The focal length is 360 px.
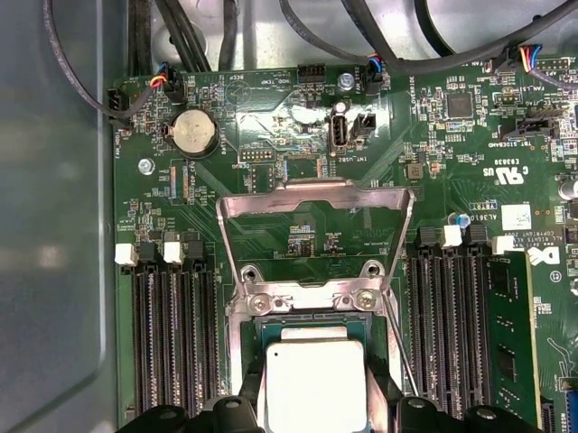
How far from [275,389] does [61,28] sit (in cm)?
16.8

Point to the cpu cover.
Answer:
[312,195]

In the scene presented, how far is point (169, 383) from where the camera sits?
0.159 m

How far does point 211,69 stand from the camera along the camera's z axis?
184 mm

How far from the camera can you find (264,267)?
16.3 cm

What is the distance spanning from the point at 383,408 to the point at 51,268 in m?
0.125

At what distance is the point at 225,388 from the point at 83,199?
10.2cm

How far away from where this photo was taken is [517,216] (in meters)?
0.161

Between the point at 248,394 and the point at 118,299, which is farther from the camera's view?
the point at 118,299

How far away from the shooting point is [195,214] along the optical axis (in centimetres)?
16.5

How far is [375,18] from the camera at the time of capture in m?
0.182

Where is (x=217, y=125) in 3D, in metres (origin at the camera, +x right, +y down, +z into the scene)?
(-0.032, -0.044, 0.164)

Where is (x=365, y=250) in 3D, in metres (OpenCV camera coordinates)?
(0.035, 0.013, 0.163)

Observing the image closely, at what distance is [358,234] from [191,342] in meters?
0.089

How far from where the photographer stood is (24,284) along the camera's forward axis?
4.51 inches

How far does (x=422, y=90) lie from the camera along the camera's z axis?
165 mm

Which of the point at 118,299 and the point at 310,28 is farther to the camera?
the point at 310,28

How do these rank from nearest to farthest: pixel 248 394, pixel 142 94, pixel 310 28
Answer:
1. pixel 248 394
2. pixel 142 94
3. pixel 310 28
